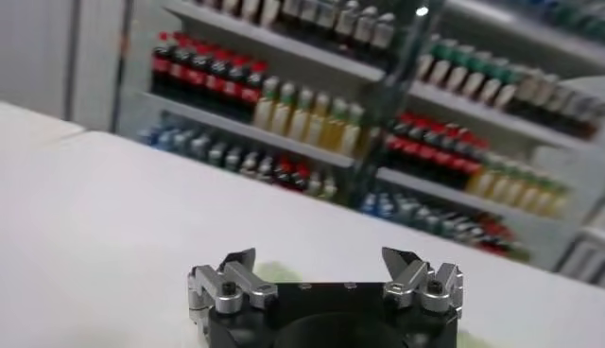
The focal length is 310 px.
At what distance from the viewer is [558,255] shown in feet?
4.552

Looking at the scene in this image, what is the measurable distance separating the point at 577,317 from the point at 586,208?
1104 millimetres

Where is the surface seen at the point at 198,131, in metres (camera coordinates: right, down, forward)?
(-0.475, -0.196, 1.401)

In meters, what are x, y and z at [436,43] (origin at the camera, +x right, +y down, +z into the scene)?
(0.515, -0.513, 1.196)

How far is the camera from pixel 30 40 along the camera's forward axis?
1.753 m

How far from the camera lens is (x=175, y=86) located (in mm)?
1201

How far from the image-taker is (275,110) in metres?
1.223

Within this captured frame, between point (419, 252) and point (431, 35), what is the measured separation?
85.6cm

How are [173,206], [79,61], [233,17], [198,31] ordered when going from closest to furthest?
[173,206] < [233,17] < [198,31] < [79,61]

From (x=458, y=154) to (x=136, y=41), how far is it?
1.353 metres

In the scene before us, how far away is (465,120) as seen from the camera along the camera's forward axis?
154.9cm

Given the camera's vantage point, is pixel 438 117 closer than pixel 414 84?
No

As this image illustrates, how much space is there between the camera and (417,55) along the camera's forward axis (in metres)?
1.067

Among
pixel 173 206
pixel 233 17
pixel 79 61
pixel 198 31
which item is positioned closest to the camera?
pixel 173 206

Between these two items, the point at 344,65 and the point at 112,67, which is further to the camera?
the point at 112,67

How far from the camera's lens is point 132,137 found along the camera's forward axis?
1.247 metres

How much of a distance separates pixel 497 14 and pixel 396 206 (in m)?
0.850

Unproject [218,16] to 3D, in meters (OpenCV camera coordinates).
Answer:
(-0.307, -0.571, 1.110)

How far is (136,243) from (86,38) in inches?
76.74

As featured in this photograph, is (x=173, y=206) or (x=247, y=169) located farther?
(x=247, y=169)

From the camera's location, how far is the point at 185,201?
436 millimetres

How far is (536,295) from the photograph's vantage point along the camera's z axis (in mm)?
508

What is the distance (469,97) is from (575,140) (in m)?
0.494
